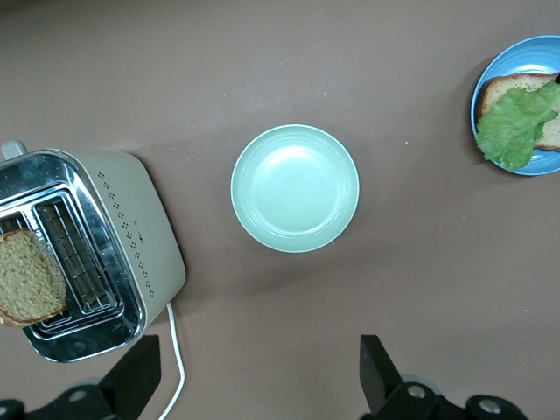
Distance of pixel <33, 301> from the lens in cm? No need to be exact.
38 cm
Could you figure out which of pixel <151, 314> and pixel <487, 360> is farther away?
pixel <487, 360>
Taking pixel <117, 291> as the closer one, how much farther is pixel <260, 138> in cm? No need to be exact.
12 cm
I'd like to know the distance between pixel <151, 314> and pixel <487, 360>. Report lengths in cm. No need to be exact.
56 cm
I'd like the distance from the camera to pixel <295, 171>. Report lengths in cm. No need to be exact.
54 cm
